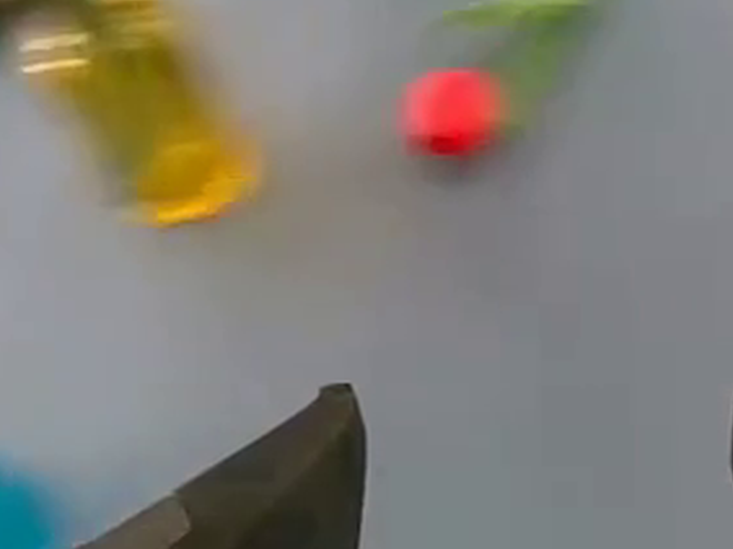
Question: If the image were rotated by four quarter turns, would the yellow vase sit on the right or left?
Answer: left

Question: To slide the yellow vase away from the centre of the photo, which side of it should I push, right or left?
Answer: right

